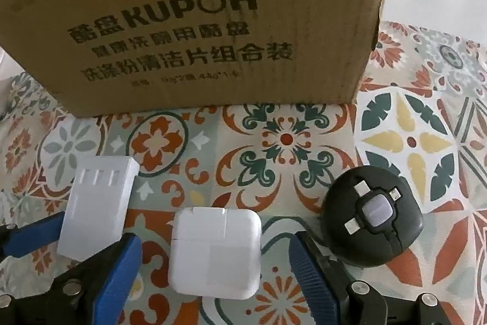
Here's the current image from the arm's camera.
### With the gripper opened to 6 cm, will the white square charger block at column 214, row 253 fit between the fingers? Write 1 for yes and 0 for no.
1

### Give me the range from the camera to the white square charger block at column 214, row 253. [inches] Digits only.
4.6

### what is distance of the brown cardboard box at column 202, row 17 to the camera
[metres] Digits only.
0.109

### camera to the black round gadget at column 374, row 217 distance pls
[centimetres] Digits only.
10.6

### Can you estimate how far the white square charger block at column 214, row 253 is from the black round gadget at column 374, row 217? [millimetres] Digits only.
79

